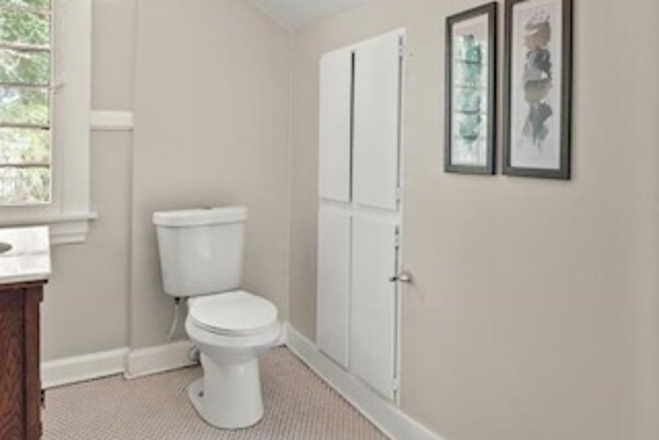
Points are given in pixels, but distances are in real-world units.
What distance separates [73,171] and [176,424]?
1.27 meters

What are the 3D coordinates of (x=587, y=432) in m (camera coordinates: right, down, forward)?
(0.70, 0.56, 1.57)

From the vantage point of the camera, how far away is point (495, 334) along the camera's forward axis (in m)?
1.87

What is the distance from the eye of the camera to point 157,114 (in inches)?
117

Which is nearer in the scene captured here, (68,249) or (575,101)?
(575,101)

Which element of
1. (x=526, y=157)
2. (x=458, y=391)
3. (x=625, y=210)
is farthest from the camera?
(x=458, y=391)

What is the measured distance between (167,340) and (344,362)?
3.30 feet

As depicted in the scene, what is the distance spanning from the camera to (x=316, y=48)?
2945 mm

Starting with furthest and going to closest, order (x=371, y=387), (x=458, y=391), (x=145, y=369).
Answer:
(x=145, y=369) > (x=371, y=387) > (x=458, y=391)

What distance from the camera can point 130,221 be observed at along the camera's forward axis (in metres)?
3.00

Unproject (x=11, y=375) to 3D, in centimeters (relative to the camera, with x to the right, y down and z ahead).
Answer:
(-75, 36, 146)

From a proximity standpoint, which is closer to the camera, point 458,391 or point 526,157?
point 526,157

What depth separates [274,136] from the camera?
3284 millimetres

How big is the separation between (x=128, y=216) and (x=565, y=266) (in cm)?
222

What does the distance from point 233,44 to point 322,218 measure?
1103 millimetres

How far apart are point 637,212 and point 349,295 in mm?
1528

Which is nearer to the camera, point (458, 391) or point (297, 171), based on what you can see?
point (458, 391)

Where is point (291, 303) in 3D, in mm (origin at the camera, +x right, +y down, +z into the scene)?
(-209, 461, 3399)

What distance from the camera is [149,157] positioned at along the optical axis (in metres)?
2.98

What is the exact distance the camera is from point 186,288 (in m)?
2.88

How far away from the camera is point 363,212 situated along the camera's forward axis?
2.55 meters

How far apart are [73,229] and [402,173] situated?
5.47 ft

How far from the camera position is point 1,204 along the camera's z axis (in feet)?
8.99
